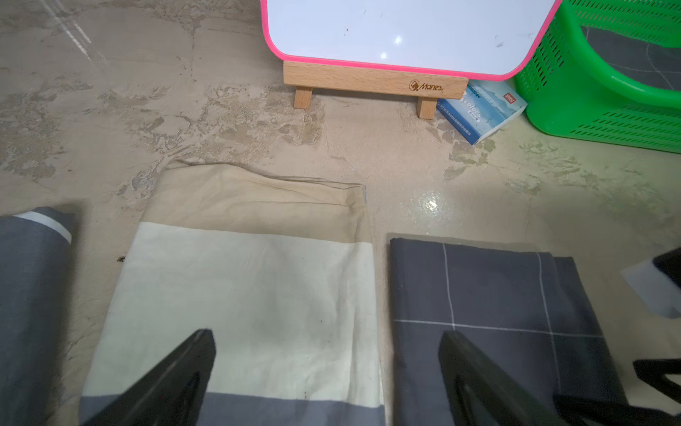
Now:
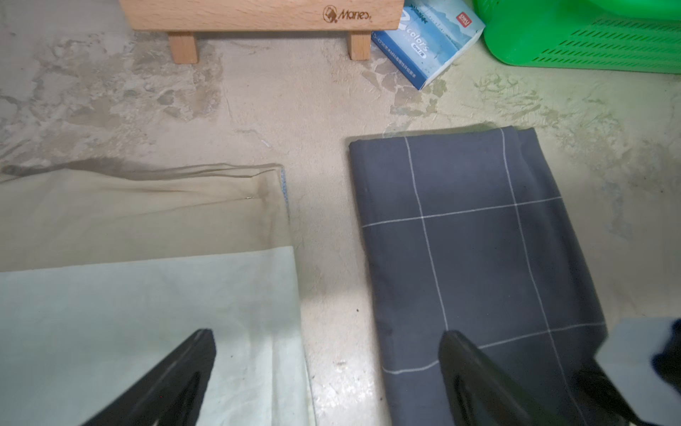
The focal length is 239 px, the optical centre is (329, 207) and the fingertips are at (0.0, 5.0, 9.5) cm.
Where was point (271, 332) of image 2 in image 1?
[354, 307]
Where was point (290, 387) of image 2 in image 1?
[367, 356]
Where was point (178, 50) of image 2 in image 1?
[299, 99]
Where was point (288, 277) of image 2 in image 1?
[368, 266]
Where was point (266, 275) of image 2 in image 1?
[351, 261]
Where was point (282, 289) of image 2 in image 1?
[364, 274]
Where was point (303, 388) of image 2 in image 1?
[378, 359]
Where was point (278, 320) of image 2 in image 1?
[360, 298]
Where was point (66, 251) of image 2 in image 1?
[211, 220]
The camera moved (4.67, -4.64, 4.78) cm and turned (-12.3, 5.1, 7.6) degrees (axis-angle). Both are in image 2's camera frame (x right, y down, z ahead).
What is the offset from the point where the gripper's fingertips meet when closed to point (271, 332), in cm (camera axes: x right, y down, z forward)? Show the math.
Match in image 1: (354, 307)
Lens distortion: small
With the camera's turn undone = (354, 307) rotated by (12.3, -5.1, -7.6) degrees = (341, 248)
Disparity in y = 248 - 332 = -84 px
Pixels from centre = 248 - 207 = 41 px
Depth = (focal length * move down - pixels from centre * move ahead) / disparity = (239 * (-4.64) - 41 * 4.78) / (-84) = (-1108.96 - 195.98) / (-84) = -1304.94 / (-84) = 15.5 cm
Right of the camera ~ -3.8 cm
Down from the camera ~ 7.7 cm
From the fingertips = (right, down, depth) - fingertips = (-3.8, 7.7, 15.5) - (0.0, 5.0, 9.5) = (-3.8, 2.7, 6.0) cm
Would the fingertips close on that exact spot? no
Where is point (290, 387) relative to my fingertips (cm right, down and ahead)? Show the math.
Match in image 1: (367, 356)
Lens distortion: small
With the camera's turn undone = (367, 356) rotated by (12.3, -5.1, -7.6) degrees = (357, 287)
Disparity in y = 287 - 387 = -100 px
Pixels from centre = 287 - 207 = 80 px
Depth = (focal length * move down - pixels from centre * move ahead) / disparity = (239 * (-4.64) - 80 * 4.78) / (-100) = (-1108.96 - 382.4) / (-100) = -1491.36 / (-100) = 14.9 cm
Right of the camera ~ -2.4 cm
Down from the camera ~ 10.6 cm
From the fingertips = (right, down, depth) - fingertips = (-2.4, 10.6, 14.9) - (0.0, 5.0, 9.5) = (-2.4, 5.6, 5.4) cm
Would the fingertips close on that exact spot? no
